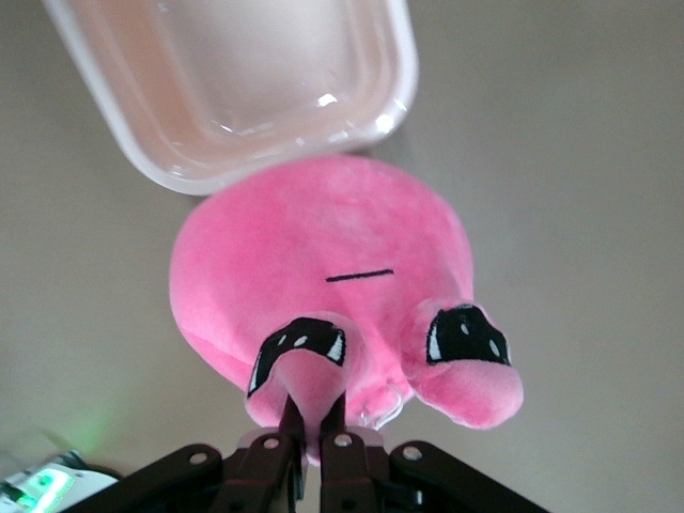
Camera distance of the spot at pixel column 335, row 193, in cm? 23.9 cm
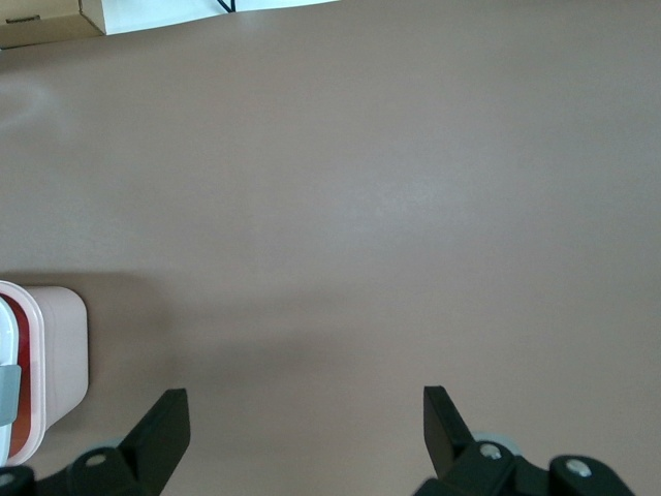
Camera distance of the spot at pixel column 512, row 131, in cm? 60.4 cm
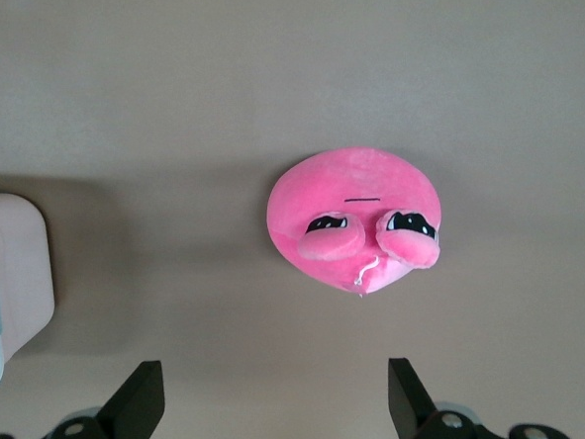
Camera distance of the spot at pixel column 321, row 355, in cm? 53.8 cm
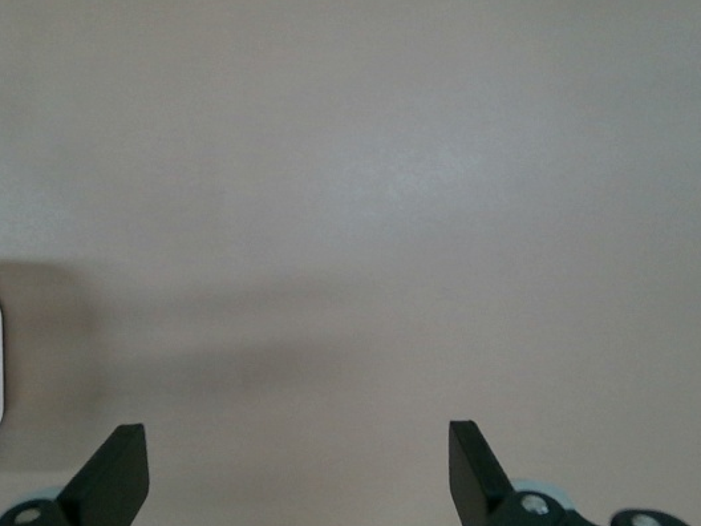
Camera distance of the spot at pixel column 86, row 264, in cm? 59.9 cm
